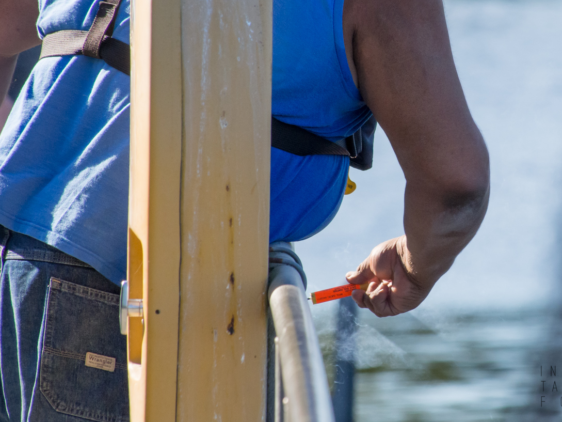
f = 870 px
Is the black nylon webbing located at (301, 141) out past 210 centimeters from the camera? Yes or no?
No
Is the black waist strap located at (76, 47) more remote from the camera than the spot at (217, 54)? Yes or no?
Yes
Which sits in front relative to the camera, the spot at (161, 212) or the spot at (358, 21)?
The spot at (161, 212)
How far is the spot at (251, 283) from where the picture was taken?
96 centimeters
